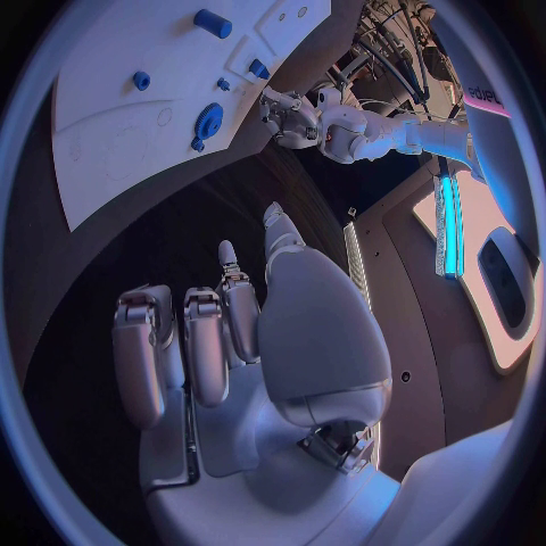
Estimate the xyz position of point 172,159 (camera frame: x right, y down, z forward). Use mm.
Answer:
(-174, -163, 217)

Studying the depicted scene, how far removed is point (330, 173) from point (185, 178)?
279.2 cm

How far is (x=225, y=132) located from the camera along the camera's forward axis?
12.06 inches

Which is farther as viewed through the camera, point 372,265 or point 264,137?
point 372,265

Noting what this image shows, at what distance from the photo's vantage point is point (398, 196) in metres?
2.01

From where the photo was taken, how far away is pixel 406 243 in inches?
59.99

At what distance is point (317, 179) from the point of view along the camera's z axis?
2543 millimetres

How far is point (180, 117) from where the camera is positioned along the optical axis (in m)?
0.16

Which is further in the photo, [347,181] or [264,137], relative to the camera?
[347,181]

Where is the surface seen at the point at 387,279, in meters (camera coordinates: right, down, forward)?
(1.450, 0.067, 1.547)

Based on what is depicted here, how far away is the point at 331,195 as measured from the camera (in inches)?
103.32

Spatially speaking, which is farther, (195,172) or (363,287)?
(363,287)

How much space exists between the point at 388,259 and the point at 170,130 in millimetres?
2286

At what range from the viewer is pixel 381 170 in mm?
2123

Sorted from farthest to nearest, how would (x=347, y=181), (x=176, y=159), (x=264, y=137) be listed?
(x=347, y=181)
(x=264, y=137)
(x=176, y=159)

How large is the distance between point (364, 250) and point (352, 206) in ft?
3.06

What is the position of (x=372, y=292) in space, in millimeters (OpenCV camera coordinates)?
(1281, 203, 1635)

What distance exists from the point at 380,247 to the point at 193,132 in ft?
7.94

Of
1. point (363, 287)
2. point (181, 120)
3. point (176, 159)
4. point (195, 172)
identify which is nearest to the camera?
point (181, 120)

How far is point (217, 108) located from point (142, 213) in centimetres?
21.9

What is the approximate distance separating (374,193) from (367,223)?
0.57 meters

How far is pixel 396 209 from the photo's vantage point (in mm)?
1922

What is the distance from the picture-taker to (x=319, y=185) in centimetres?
259.6
